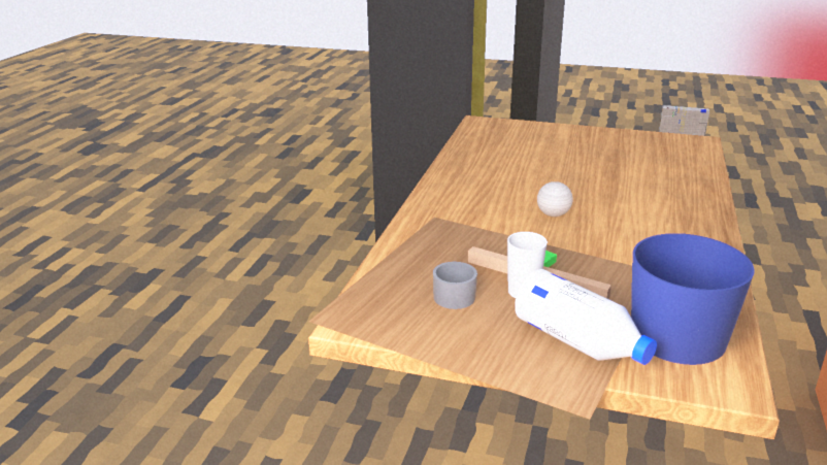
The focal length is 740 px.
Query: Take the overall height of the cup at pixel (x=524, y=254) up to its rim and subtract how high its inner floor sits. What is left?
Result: 7 centimetres
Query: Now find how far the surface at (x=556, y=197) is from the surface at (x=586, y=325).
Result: 36 centimetres
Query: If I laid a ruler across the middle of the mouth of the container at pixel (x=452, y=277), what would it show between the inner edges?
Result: 5 centimetres
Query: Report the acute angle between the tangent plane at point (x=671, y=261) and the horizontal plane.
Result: 84 deg
